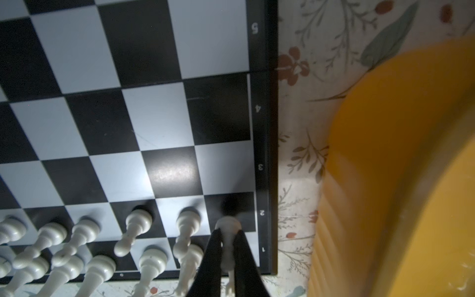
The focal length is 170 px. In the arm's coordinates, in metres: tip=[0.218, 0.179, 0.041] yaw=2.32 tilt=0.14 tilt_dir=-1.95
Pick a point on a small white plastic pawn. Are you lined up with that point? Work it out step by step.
Small white plastic pawn: pixel (228, 223)
Spot straight below the gripper: (229, 216)
Gap right in the image: about 0.000 m
Gap up in the image: about 0.009 m (measured parallel to the ground, though from here the point appears below the landing spot)
Image right, in the arm's axes = (cos(yaw), sin(yaw)) = (cos(2.32), sin(2.32)) = (-0.681, 0.732)
Image up, in the arm's axes = (-sin(yaw), cos(yaw)) = (-0.732, -0.681)
Move = gap right * image right + gap up * image up = 0.000 * (-0.681, 0.732) + 0.009 * (-0.732, -0.681) = (-0.007, -0.006) m
Goal = tip + move = (0.218, 0.179) + (-0.007, -0.006) = (0.211, 0.173) m
Length of the move = sqrt((-0.007)^2 + (-0.006)^2) = 0.009 m
Lined up (within 0.02 m)? 0.009 < 0.02, so yes
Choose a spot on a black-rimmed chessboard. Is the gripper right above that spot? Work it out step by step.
Black-rimmed chessboard: pixel (265, 102)
Spot straight below the gripper: (229, 216)
Gap right in the image: about 0.018 m
Gap up in the image: about 0.069 m
Image right, in the arm's axes = (cos(yaw), sin(yaw)) = (cos(2.32), sin(2.32)) = (-0.681, 0.732)
Image up, in the arm's axes = (-sin(yaw), cos(yaw)) = (-0.732, -0.681)
Move = gap right * image right + gap up * image up = 0.018 * (-0.681, 0.732) + 0.069 * (-0.732, -0.681) = (-0.063, -0.034) m
Goal = tip + move = (0.218, 0.179) + (-0.063, -0.034) = (0.155, 0.145) m
Length of the move = sqrt((-0.063)^2 + (-0.034)^2) = 0.072 m
Lined up (within 0.02 m)? 0.072 >= 0.02, so no
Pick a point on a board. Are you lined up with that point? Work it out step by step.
Board: pixel (267, 128)
Spot straight below the gripper: (229, 216)
Gap right in the image: about 0.021 m
Gap up in the image: about 0.057 m
Image right, in the arm's axes = (cos(yaw), sin(yaw)) = (cos(2.32), sin(2.32)) = (-0.681, 0.732)
Image up, in the arm's axes = (-sin(yaw), cos(yaw)) = (-0.732, -0.681)
Move = gap right * image right + gap up * image up = 0.021 * (-0.681, 0.732) + 0.057 * (-0.732, -0.681) = (-0.056, -0.023) m
Goal = tip + move = (0.218, 0.179) + (-0.056, -0.023) = (0.162, 0.156) m
Length of the move = sqrt((-0.056)^2 + (-0.023)^2) = 0.061 m
Lined up (within 0.02 m)? 0.061 >= 0.02, so no
